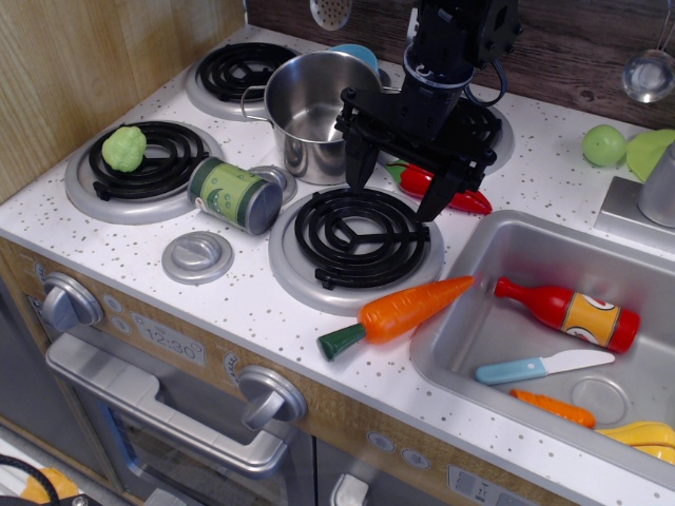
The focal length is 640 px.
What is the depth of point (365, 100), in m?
0.396
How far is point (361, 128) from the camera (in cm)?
40.2
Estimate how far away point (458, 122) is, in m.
0.399
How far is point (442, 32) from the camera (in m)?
0.329
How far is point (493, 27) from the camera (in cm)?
31.7
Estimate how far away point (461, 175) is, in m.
0.393
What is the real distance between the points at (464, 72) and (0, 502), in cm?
30.1
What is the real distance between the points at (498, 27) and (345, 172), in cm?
14.3
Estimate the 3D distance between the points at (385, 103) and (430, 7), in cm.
7.9
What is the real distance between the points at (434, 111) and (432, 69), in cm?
2.7
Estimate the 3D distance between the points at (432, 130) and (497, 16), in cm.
8.1
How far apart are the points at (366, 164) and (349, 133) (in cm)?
4.6
